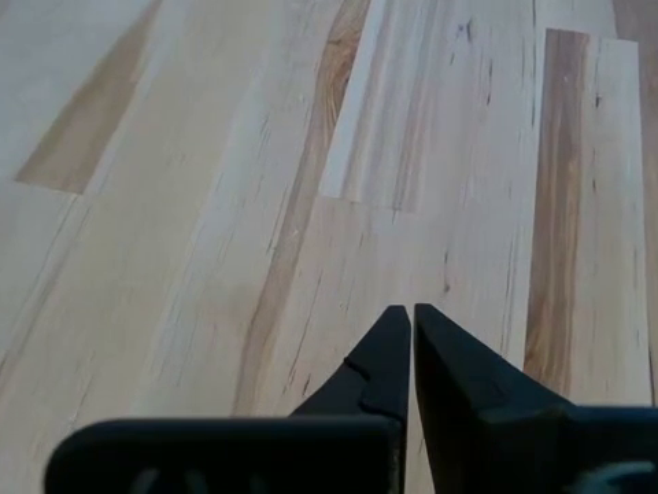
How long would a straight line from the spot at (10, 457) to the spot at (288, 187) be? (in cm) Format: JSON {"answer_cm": 13.3}
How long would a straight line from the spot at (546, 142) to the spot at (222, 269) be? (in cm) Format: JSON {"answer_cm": 14.5}
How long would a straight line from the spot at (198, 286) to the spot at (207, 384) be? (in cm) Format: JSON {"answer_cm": 3.7}
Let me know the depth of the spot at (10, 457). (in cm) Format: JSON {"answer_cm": 15.5}
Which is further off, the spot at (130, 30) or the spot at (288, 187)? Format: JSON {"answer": "spot at (130, 30)"}
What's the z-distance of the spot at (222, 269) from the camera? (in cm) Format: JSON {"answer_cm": 17.5}
